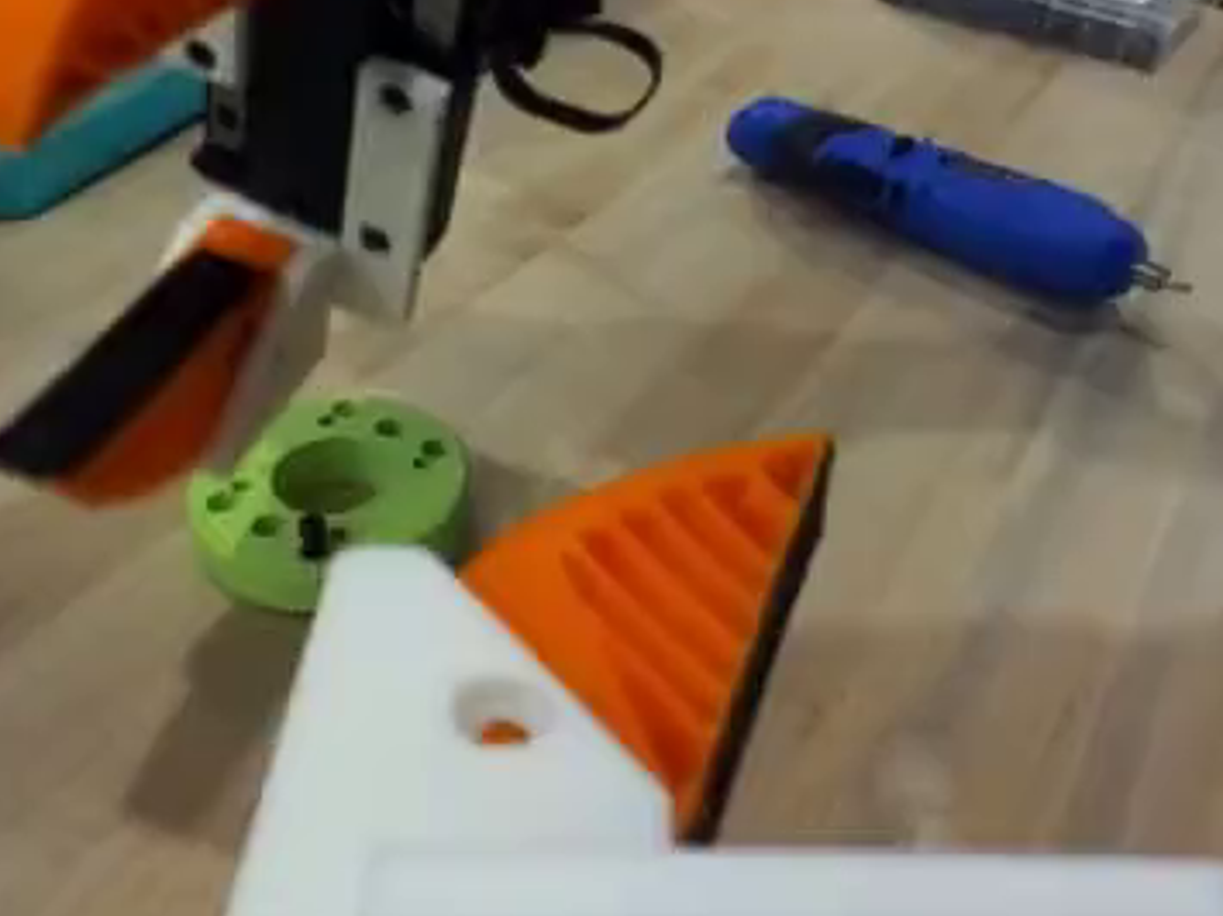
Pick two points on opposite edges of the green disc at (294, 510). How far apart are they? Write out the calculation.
Real size ~ 8.7 cm
Edge pixels: (197, 545), (463, 450)
Size in pixels = sqrt((463 - 197)**2 + (545 - 450)**2) = 282 px
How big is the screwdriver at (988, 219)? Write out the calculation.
Real size ~ 22.3 cm
Edge pixels: (729, 134), (1187, 286)
Size in pixels = sqrt((1187 - 729)**2 + (286 - 134)**2) = 483 px
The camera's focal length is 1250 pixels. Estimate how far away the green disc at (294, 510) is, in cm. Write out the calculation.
Depth = focal length * real size / size in pixels = 1250 * 8.7 / 282 = 38.6 cm
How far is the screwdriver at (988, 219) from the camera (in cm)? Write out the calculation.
Depth = focal length * real size / size in pixels = 1250 * 22.3 / 483 = 57.7 cm
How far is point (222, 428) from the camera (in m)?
0.296
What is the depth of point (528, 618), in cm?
12.6
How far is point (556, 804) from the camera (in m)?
0.100
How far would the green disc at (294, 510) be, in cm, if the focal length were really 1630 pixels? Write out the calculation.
Depth = focal length * real size / size in pixels = 1630 * 8.7 / 282 = 50.3 cm
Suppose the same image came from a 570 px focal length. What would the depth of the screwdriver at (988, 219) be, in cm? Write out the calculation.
Depth = focal length * real size / size in pixels = 570 * 22.3 / 483 = 26.3 cm
